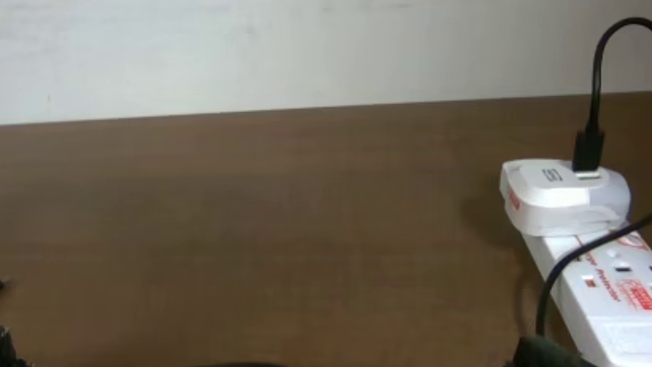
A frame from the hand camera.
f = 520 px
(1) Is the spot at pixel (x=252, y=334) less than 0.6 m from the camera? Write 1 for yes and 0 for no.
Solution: 1
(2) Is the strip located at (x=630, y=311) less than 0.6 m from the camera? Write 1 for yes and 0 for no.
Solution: 1
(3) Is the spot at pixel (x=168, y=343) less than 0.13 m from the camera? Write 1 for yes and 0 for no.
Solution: 0
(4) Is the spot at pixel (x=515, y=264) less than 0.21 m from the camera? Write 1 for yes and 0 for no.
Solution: 0
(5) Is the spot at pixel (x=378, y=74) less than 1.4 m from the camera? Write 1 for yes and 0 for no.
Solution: 1
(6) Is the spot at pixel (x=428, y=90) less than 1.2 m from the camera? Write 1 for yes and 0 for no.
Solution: 1
